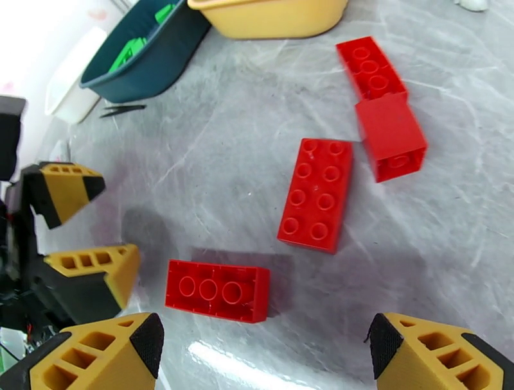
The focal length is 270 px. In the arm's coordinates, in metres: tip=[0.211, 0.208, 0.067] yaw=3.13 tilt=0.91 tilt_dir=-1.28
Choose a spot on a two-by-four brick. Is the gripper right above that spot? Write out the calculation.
Two-by-four brick: pixel (317, 194)
Where the gripper would land: (307, 318)
Offset right in the picture: about 0.013 m
Offset up in the picture: about 0.068 m
Picture right, in the arm's axes = (cos(yaw), sin(yaw)) = (cos(3.13), sin(3.13)) = (-1.000, 0.012)
Picture up, in the arm's axes = (-sin(yaw), cos(yaw)) = (-0.012, -1.000)
Move = offset right * picture right + offset up * picture up = 0.013 * (-1.000, 0.012) + 0.068 * (-0.012, -1.000) = (-0.014, -0.068) m
Target = tip + move = (0.211, 0.208) + (-0.014, -0.068) = (0.197, 0.140) m
Length of the move = sqrt((-0.014)^2 + (-0.068)^2) = 0.069 m
Lined up (within 0.02 m)? 0.069 >= 0.02, so no
